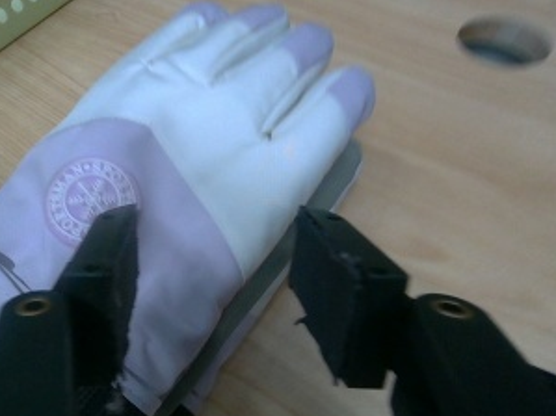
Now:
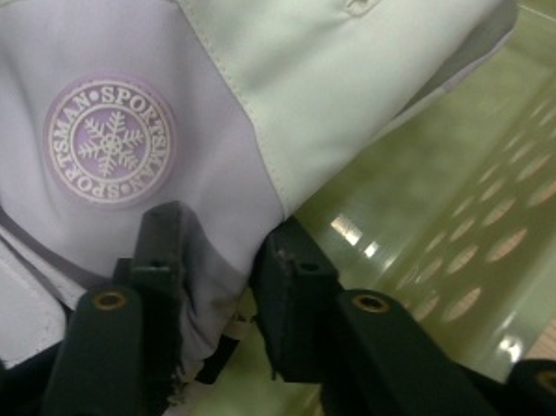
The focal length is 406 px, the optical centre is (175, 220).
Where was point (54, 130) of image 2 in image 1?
moved
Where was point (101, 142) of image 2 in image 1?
moved
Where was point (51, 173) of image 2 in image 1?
moved
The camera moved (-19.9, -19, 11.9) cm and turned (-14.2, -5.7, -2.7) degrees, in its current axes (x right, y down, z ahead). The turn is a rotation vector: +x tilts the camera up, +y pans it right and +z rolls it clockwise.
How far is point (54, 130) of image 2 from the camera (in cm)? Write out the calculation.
Match in image 1: it moved, so can't triangulate
Depth ≈ 8.6 cm
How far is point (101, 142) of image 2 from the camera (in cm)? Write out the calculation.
Match in image 1: it moved, so can't triangulate
Depth ≈ 8.6 cm
